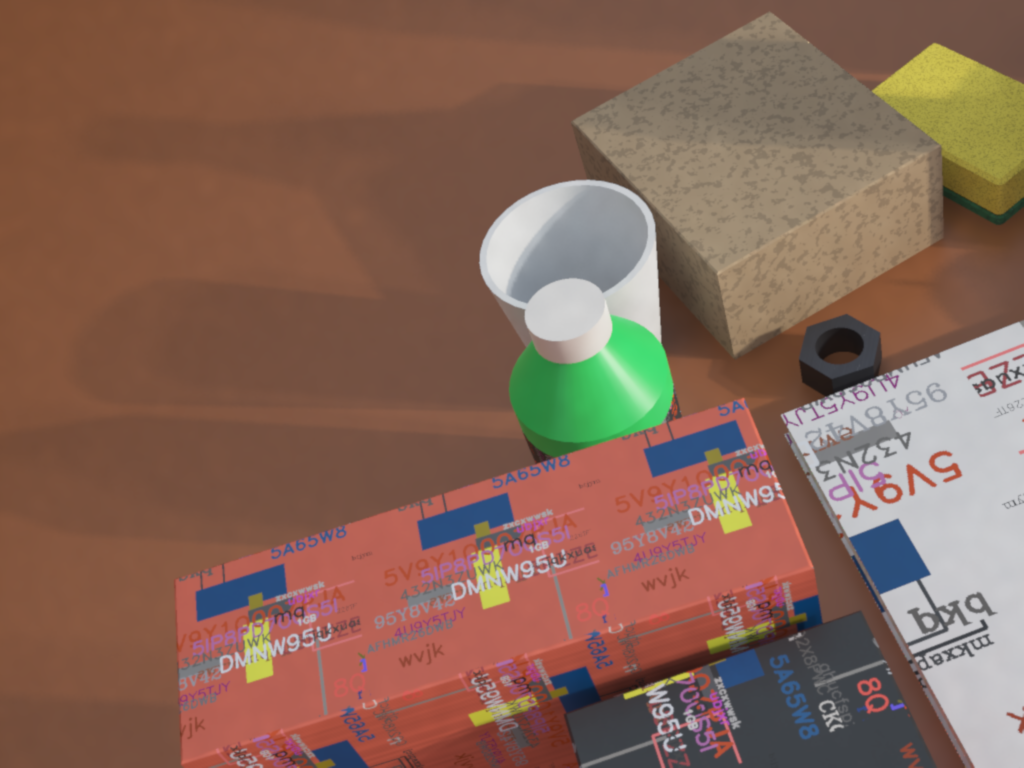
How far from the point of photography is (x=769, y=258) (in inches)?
23.85

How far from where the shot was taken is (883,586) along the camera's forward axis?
21.08 inches

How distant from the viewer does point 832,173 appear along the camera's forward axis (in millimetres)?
616

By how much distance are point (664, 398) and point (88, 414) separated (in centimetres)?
34.1

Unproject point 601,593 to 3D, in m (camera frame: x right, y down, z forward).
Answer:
(0.022, 0.050, 0.336)

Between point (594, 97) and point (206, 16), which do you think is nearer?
point (594, 97)

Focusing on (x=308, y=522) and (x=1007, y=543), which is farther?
(x=308, y=522)

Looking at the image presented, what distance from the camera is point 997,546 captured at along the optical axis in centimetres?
53.4

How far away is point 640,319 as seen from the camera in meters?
0.597

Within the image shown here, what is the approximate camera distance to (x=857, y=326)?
61.4 cm

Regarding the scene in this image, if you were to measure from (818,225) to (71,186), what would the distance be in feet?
1.558

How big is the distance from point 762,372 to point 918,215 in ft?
0.331

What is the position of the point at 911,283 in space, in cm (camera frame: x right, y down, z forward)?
(18.4, -4.6, 64.3)

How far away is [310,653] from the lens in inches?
13.64

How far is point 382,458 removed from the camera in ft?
2.158

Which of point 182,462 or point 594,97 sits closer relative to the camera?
point 182,462

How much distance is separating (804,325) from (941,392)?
8.1 centimetres

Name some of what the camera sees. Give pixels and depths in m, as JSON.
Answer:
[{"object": "nut", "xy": [836, 341], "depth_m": 0.624}]
